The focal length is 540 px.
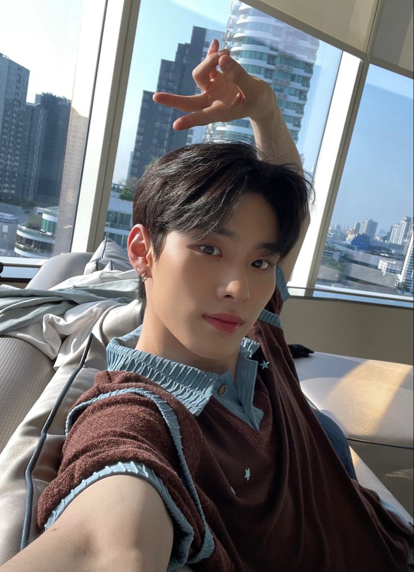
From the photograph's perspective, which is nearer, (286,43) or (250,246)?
(250,246)

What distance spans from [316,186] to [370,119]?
0.71 m

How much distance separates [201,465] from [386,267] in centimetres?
444

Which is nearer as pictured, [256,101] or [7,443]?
[7,443]

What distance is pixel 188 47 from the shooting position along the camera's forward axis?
134 inches

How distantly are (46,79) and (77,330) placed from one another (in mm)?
2126

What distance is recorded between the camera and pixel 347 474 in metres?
1.07

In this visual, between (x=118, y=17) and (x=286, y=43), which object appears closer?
(x=118, y=17)

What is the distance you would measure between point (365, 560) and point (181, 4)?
323cm

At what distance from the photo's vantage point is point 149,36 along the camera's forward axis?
10.6ft

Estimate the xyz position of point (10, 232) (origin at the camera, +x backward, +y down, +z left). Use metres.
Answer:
(-3.08, -0.31, 1.12)

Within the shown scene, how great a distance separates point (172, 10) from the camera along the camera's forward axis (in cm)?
328

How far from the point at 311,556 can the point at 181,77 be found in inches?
122

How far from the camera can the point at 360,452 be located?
6.44 ft

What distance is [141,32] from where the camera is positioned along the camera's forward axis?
10.5 ft

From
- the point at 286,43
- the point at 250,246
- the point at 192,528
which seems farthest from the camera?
the point at 286,43

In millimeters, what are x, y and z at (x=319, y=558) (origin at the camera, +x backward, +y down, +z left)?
(-958, 481, -199)

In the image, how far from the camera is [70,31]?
2996 millimetres

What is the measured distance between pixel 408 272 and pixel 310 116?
183cm

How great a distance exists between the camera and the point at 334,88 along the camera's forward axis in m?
4.16

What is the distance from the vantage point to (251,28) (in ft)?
11.8

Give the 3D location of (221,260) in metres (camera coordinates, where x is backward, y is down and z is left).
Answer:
(-0.92, -0.04, -0.03)

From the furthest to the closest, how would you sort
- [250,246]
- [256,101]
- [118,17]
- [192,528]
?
[118,17] > [256,101] > [250,246] > [192,528]
